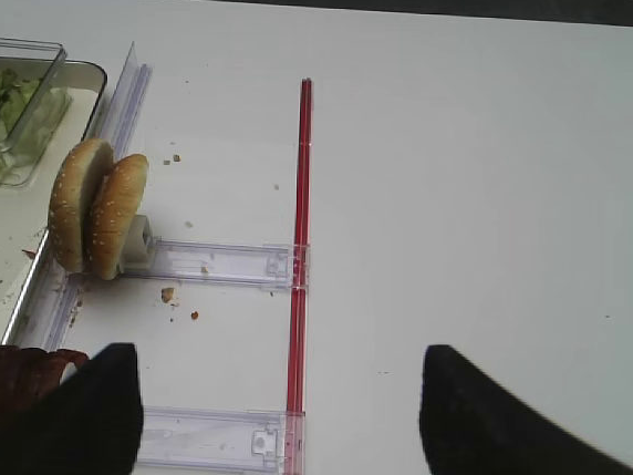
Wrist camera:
Query: Lateral offset, tool tip to the patties near (13, 380)?
Options: 0.14 meters to the right | 0.14 meters to the left
Result: 0.14 meters to the left
Query: How far forward, along the gripper's axis, is the patties near (13, 380) from the tips of the jaws?
Options: 0.02 meters | 0.13 meters | 0.08 meters | 0.04 meters
Result: 0.13 meters
